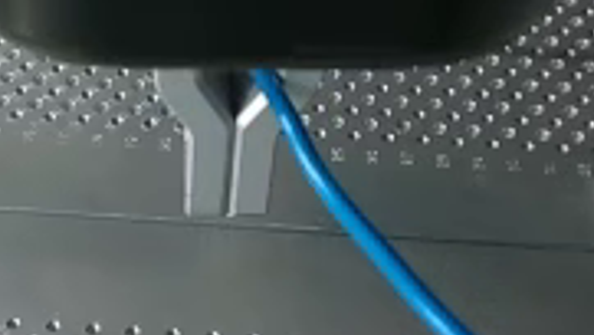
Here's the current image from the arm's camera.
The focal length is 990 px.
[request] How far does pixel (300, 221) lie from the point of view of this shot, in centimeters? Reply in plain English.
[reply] Pixel (300, 221) is at a depth of 54.9 cm.
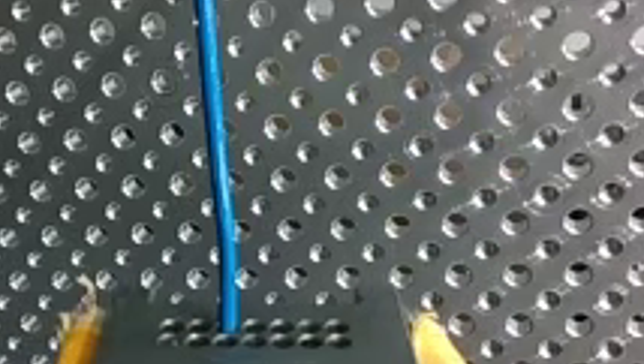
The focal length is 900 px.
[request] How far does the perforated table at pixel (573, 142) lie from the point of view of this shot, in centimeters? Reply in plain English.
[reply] The perforated table at pixel (573, 142) is at a depth of 30.7 cm.
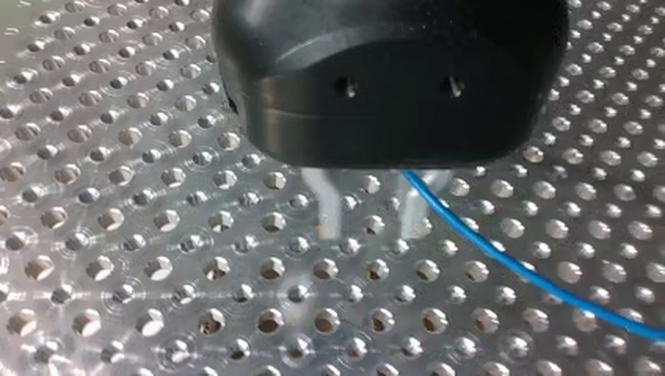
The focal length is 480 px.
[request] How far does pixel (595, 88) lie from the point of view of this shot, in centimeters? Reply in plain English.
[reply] Pixel (595, 88) is at a depth of 25.5 cm.
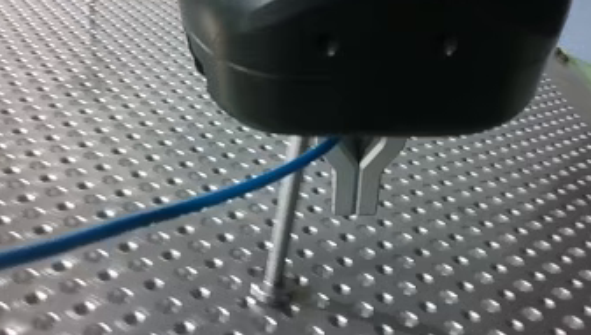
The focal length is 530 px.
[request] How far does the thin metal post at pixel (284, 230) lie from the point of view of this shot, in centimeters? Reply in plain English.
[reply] The thin metal post at pixel (284, 230) is at a depth of 21.3 cm.
